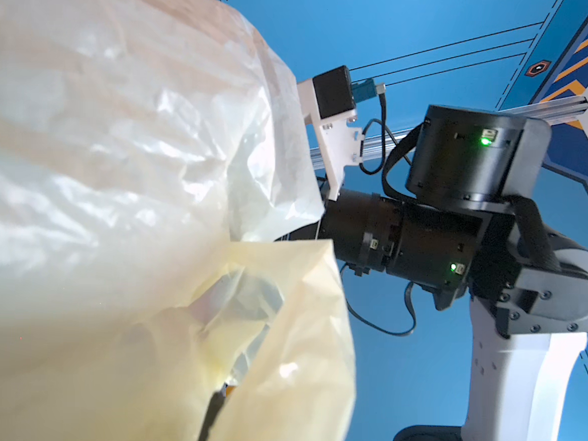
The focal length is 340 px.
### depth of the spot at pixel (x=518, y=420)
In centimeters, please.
About 32.3 cm.

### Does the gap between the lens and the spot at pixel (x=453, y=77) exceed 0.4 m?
Yes.

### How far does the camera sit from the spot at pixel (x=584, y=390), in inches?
About 30.9 in.

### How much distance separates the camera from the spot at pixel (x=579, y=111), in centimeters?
About 96.9 cm.

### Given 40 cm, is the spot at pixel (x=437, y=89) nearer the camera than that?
No.

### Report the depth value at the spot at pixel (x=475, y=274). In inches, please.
About 11.3 in.

